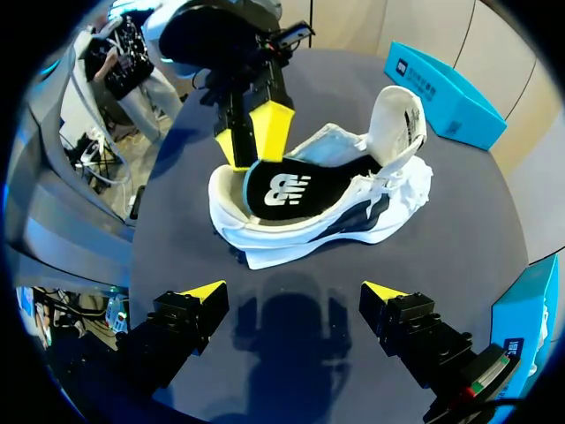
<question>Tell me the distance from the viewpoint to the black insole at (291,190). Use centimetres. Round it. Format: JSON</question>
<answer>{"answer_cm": 17}</answer>
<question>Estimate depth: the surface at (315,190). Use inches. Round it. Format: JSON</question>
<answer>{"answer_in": 7}</answer>
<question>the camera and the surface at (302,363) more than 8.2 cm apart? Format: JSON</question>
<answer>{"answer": true}</answer>
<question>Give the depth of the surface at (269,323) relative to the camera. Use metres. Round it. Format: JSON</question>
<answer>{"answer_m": 0.19}</answer>
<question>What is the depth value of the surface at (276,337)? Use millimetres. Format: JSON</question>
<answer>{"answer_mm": 183}</answer>
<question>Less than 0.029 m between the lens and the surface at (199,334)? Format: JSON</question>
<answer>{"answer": false}</answer>
